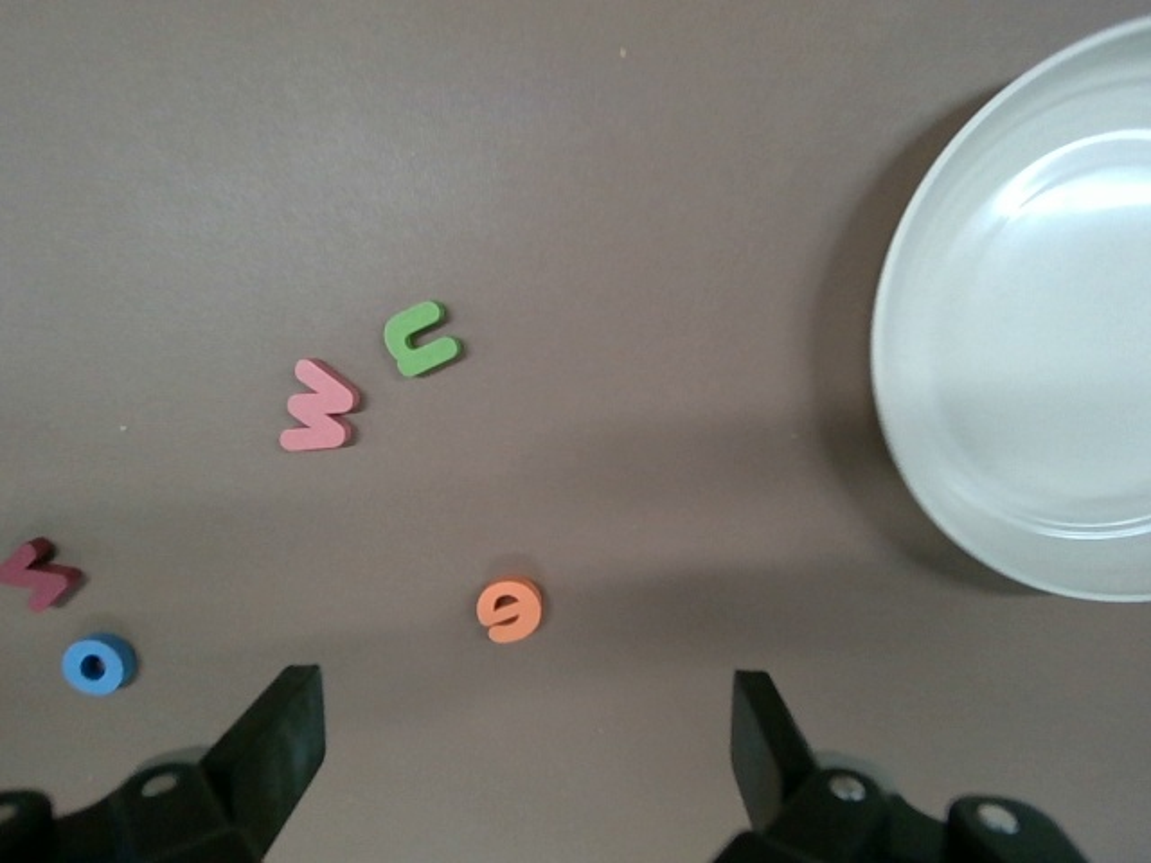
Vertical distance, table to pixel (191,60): 0 millimetres.
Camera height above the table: 268 millimetres.
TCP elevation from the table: 117 millimetres.
